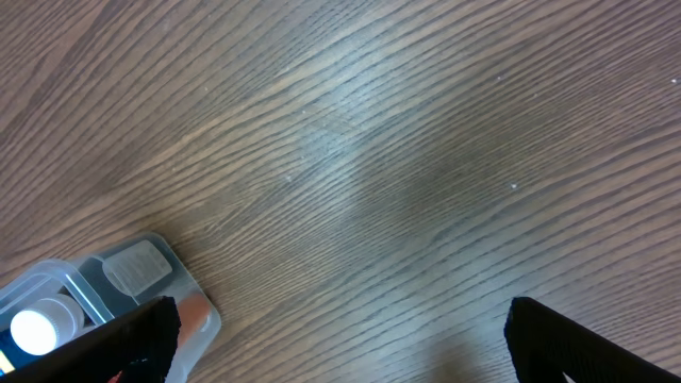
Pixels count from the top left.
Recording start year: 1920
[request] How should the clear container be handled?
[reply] Grip it gently by its sides and keep it level so that nothing inside spills out.
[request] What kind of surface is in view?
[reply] It is a brown surface with a streaky wood grain.
[request] So how far away from us is the bottle cap at (x=31, y=330) in this picture? No need to be exact. Reply in plain English.
[reply] 20 centimetres from the camera.
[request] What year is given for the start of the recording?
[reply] The year 1920
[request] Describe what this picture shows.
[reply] A clear plastic container holding a white-capped bottle and other small items sits at the lower left of a mostly empty wood-grain surface, with dark gripper fingers at the bottom edge.
